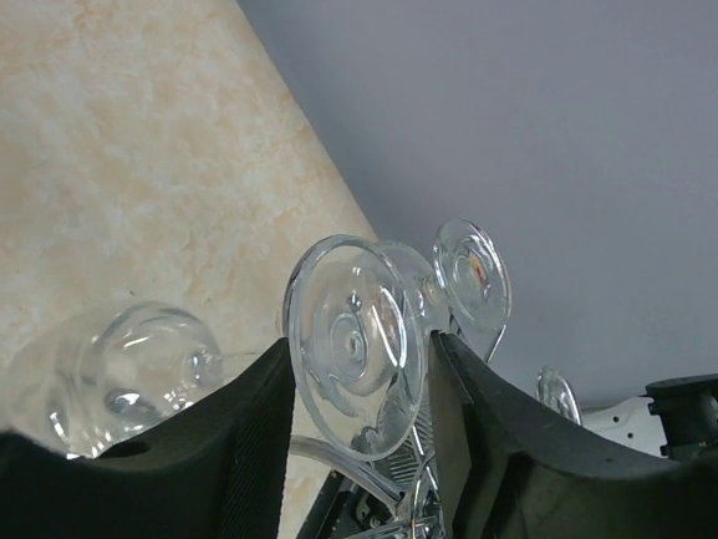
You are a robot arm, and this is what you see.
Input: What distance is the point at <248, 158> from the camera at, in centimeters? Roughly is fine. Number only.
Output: 64
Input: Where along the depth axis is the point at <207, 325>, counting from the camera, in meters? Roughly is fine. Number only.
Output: 0.54
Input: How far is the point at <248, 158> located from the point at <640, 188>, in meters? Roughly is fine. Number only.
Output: 0.50
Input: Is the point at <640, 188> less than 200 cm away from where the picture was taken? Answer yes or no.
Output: Yes.
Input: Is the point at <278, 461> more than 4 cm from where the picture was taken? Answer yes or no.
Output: Yes.
